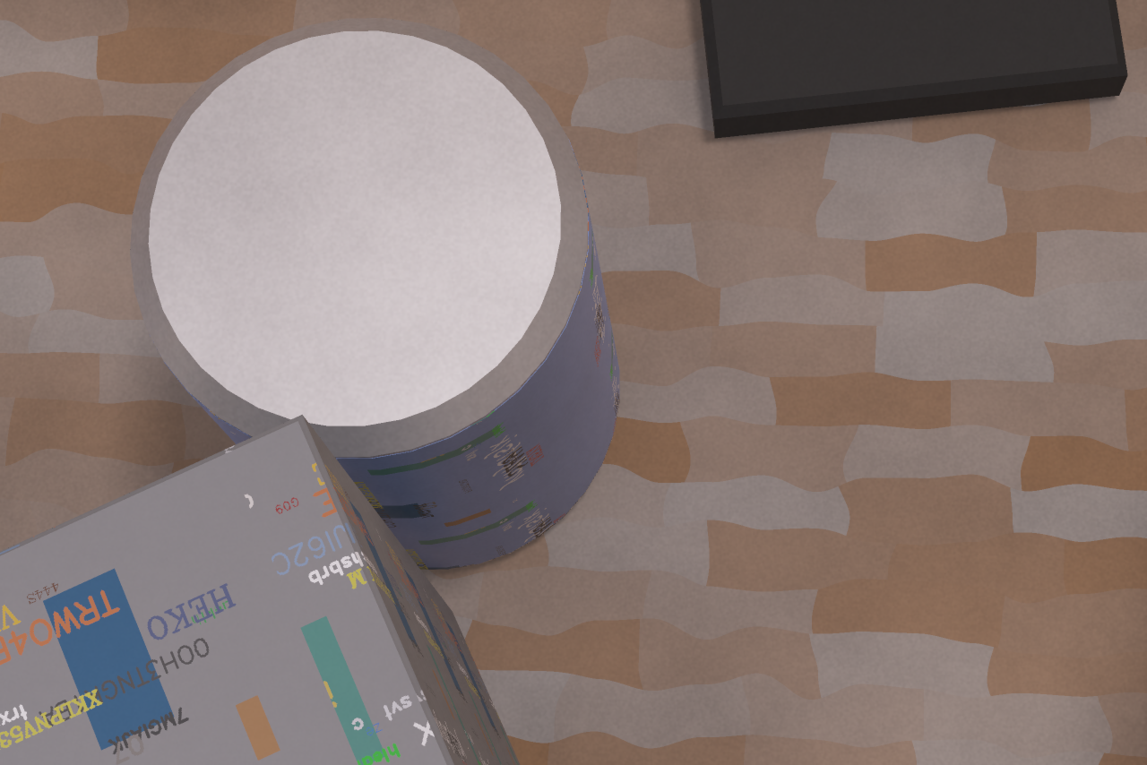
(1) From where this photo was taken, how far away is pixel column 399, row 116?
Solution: Approximately 37.6 cm
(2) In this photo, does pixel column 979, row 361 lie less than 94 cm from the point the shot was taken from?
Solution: Yep
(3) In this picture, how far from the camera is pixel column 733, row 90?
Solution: Approximately 47.5 cm
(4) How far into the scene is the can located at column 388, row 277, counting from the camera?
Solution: Approximately 37.0 cm
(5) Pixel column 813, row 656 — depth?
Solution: Approximately 46.0 cm
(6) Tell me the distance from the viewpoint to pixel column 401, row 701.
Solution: Approximately 29.5 cm
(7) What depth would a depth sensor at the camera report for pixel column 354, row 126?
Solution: Approximately 37.6 cm
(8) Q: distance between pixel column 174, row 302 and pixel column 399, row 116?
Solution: Approximately 4.6 cm
